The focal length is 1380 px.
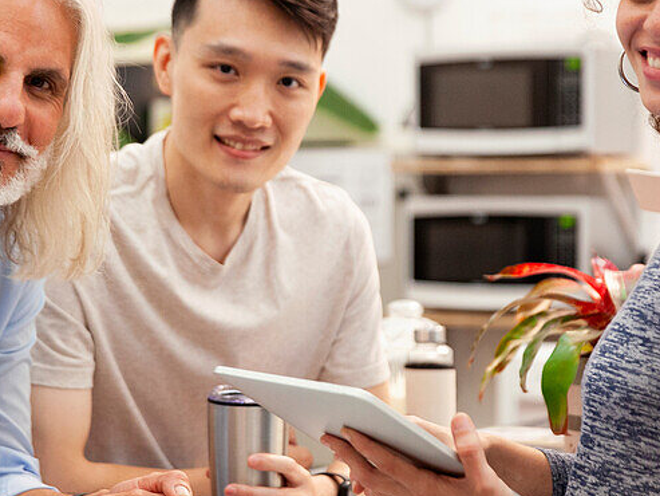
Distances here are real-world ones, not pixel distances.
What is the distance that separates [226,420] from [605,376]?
18.7 inches

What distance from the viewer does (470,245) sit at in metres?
4.15

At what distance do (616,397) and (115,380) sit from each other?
3.11 ft

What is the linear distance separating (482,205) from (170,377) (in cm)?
235

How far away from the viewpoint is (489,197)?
4.31m

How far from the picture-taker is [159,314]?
191cm

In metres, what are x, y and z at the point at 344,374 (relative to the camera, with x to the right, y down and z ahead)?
(0.02, 0.18, 2.00)

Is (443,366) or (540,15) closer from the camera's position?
(443,366)

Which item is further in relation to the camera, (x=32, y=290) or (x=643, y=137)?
(x=643, y=137)

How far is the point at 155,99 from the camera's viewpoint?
464 centimetres

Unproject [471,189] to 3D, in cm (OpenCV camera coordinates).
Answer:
(46, -19, 442)

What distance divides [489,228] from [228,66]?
2.31 m

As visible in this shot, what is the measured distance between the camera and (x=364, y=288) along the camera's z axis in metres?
2.03

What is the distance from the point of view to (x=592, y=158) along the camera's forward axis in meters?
4.02

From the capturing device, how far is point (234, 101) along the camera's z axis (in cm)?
189

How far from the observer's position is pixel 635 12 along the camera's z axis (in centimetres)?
114

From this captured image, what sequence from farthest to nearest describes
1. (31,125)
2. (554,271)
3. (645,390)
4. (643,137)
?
(643,137), (554,271), (31,125), (645,390)

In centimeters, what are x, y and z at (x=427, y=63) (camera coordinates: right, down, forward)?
(29, -56, 415)

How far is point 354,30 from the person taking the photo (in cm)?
471

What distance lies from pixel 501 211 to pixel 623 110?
46 centimetres

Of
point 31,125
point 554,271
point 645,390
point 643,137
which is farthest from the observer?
point 643,137

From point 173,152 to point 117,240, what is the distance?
6.0 inches

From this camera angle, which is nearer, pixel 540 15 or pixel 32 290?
pixel 32 290
